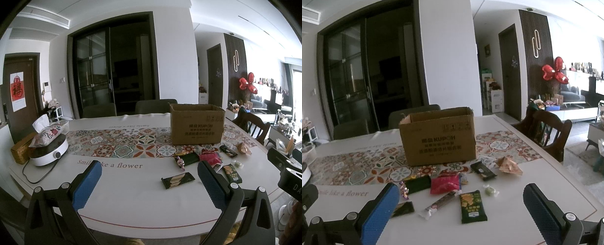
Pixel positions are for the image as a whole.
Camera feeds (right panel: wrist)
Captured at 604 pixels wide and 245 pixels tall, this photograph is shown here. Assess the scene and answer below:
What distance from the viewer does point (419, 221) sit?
26.5 centimetres

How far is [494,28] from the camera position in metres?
3.28

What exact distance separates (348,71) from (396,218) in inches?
80.68

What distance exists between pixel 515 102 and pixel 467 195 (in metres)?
3.19

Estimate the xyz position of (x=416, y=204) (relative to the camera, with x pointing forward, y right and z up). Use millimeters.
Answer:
(315, -89, -193)

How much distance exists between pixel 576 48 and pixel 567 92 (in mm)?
1196

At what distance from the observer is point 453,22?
1466 millimetres

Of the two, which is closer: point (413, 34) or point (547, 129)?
point (547, 129)

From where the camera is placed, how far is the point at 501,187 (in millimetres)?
340

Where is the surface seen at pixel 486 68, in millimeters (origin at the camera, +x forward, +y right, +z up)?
(4557, 1031, 1742)

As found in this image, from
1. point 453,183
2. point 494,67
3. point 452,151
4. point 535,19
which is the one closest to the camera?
point 453,183

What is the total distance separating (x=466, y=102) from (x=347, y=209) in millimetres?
1585

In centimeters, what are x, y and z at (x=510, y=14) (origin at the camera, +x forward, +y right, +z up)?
(237.9, 111.6, 227.6)

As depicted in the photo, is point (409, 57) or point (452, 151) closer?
point (452, 151)

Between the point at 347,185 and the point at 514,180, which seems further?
the point at 347,185

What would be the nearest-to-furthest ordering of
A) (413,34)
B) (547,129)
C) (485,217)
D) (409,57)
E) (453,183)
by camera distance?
(485,217), (453,183), (547,129), (413,34), (409,57)

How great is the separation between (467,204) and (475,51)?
1.65 meters

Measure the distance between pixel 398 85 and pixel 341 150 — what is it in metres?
1.24

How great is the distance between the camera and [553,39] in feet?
7.33

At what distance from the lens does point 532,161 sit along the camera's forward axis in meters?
0.42

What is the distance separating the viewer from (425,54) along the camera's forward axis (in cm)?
154.4

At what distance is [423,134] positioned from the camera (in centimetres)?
44.9

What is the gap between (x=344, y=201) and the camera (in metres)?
0.32
